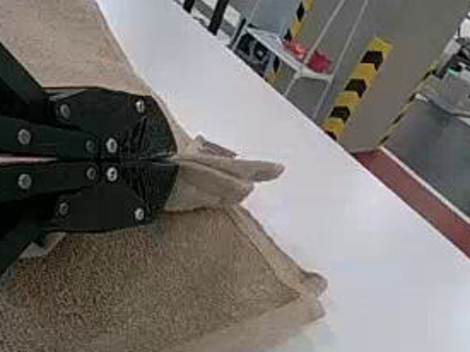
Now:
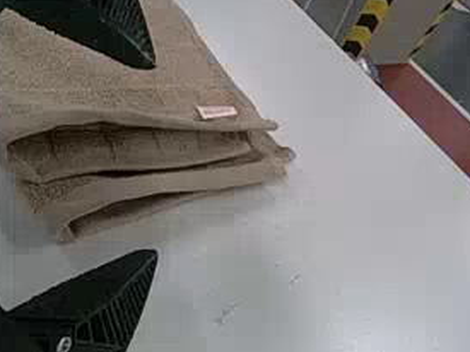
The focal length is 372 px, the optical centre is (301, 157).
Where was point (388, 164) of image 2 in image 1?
[438, 297]
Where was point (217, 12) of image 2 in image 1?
[225, 124]
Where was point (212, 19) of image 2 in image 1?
[221, 133]
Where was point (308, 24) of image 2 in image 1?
[315, 131]
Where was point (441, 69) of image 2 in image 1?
[410, 153]
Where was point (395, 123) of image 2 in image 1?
[427, 240]
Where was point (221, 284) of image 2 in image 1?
out of view
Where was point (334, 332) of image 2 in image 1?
out of view
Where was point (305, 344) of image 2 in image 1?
out of view
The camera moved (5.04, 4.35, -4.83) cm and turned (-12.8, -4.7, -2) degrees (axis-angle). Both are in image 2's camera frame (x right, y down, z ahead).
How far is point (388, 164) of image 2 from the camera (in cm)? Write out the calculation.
Match in image 1: (438, 297)
Lens distortion: small
With the camera's turn undone = (438, 297) rotated by (12.8, 4.7, 2) degrees = (461, 216)
Shift in x = 461 - 388 = 73 px
Pixels from centre = 461 - 301 = 160 px
Depth = (focal length * move right - pixels from centre * move ahead) / shift = (372 * 5.04 - 160 * (-4.83)) / 73 = (1874.88 - (-772.8)) / 73 = 2647.68 / 73 = 36.3 cm
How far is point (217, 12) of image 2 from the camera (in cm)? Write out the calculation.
Match in image 1: (225, 124)
Lens distortion: small
With the camera's turn undone = (225, 124) rotated by (12.8, 4.7, 2) degrees = (256, 36)
Shift in x = 256 - 217 = 39 px
Pixels from centre = 256 - 301 = -45 px
Depth = (focal length * move right - pixels from centre * move ahead) / shift = (372 * 5.04 - (-45) * (-4.83)) / 39 = (1874.88 - 217.35) / 39 = 1657.53 / 39 = 42.5 cm
